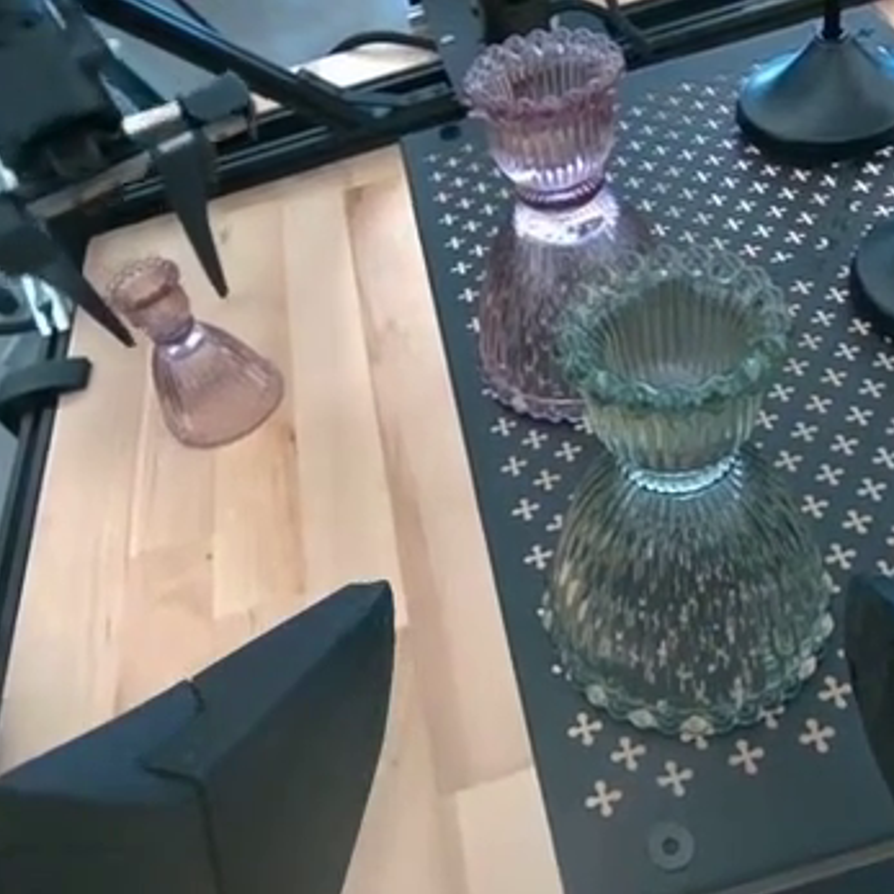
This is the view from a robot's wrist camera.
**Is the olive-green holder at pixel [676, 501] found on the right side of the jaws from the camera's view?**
yep

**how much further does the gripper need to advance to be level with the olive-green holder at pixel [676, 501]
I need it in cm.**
4.9

